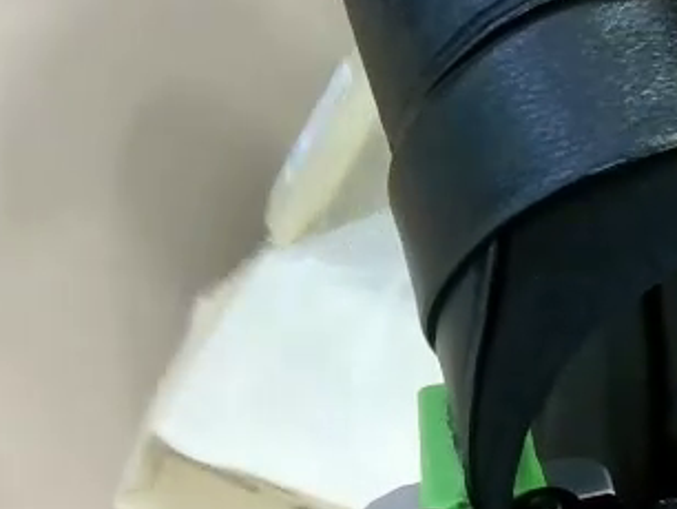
Looking at this photo, what's the depth of point x=514, y=158? In inches, please. Leave out the unit.
4
Say the depth of point x=640, y=96. In inches, please. Leave out the unit.
4
Say the depth of point x=605, y=9. In inches, please. Leave out the unit.
4
Which is farther away in this picture, point x=80, y=202 or point x=622, y=386?
point x=80, y=202
